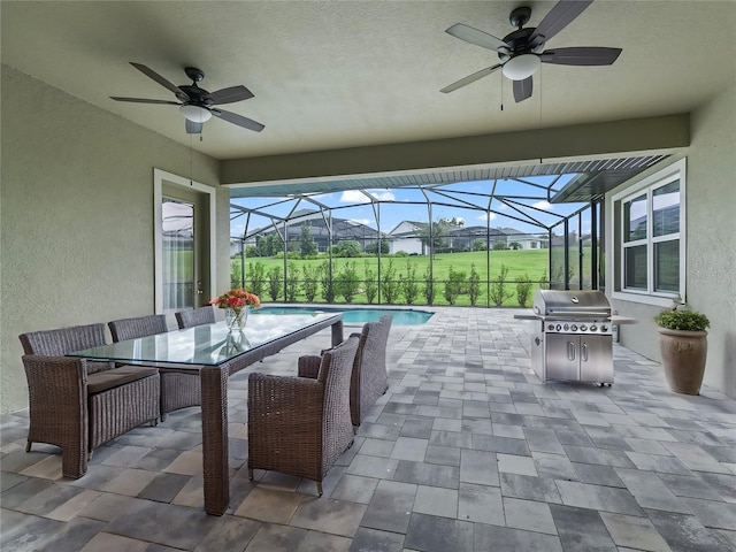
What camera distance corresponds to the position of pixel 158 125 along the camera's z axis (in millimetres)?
4488

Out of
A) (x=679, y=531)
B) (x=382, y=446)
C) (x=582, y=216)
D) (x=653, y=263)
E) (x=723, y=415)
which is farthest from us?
(x=582, y=216)

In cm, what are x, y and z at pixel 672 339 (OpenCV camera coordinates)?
(307, 64, 363)

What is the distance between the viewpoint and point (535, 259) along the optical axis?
1139 cm

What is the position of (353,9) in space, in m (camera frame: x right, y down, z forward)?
(-0.10, -1.80, 2.44)

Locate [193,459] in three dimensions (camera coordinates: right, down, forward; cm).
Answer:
(-114, 120, 235)

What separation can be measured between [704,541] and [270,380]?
2206mm

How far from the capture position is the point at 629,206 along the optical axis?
19.3ft

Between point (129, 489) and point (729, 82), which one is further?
point (729, 82)

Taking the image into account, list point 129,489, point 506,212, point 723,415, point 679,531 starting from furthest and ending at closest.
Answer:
point 506,212
point 723,415
point 129,489
point 679,531

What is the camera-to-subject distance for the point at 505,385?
3859 mm

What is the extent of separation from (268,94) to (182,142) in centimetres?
210

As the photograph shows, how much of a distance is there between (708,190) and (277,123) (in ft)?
15.8

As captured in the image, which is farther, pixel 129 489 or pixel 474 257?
pixel 474 257

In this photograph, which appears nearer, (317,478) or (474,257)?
(317,478)

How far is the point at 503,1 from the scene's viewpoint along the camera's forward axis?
2.38 meters

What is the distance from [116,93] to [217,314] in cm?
324

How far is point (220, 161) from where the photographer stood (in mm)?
5891

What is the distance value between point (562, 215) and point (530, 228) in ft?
5.10

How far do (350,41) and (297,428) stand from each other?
2.79m

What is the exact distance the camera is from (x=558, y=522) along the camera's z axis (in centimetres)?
176

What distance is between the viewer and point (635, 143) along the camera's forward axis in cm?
428

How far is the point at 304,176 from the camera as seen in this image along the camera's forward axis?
5.52 metres
